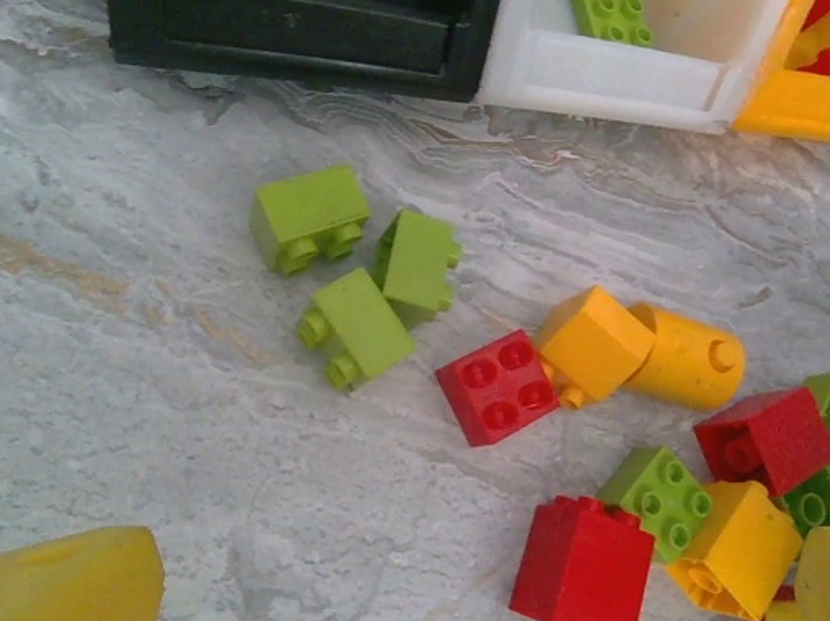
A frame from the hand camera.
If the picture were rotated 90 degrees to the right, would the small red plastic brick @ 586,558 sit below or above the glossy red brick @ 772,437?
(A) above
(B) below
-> A
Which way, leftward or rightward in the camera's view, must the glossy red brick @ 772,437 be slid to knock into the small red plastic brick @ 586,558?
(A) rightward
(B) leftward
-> B
